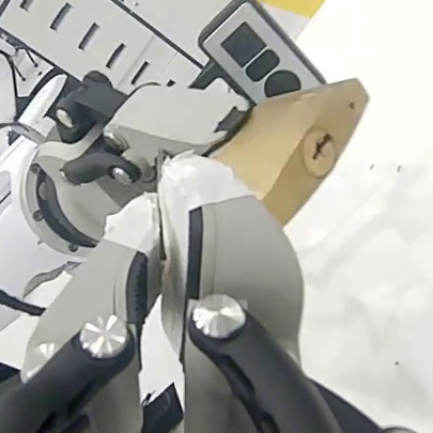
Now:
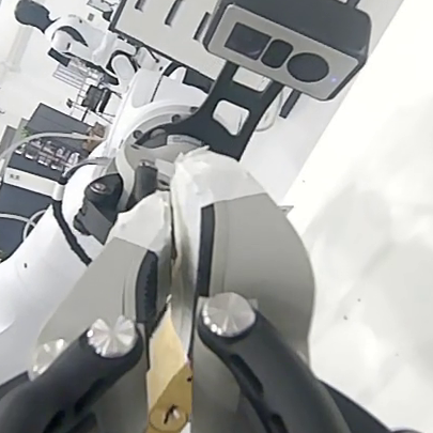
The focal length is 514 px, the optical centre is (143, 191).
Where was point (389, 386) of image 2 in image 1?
hidden
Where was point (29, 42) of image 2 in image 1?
out of view
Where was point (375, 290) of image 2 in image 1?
hidden
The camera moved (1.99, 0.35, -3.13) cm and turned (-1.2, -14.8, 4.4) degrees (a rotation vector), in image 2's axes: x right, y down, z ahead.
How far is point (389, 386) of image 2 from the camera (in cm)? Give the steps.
In image 1: hidden, so can't triangulate
Estimated depth ≈ 33.6 cm
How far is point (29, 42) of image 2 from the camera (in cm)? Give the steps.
In image 1: out of view, so can't triangulate
Estimated depth ≈ 581.2 cm
